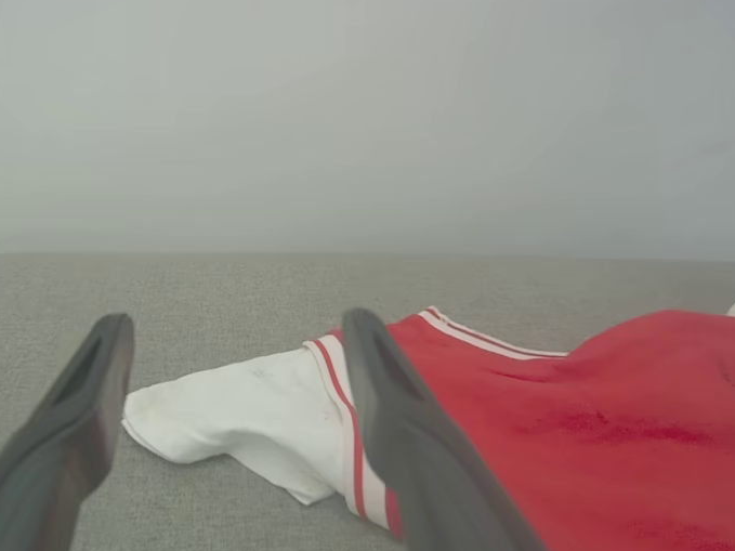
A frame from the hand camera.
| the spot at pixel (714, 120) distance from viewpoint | 0.728 meters. |
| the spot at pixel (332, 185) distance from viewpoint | 0.649 meters. |
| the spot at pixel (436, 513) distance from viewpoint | 0.068 meters. |
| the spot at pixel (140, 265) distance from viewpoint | 0.417 meters. |
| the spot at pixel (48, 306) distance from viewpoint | 0.343 meters. |
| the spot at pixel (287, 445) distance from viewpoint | 0.246 meters. |
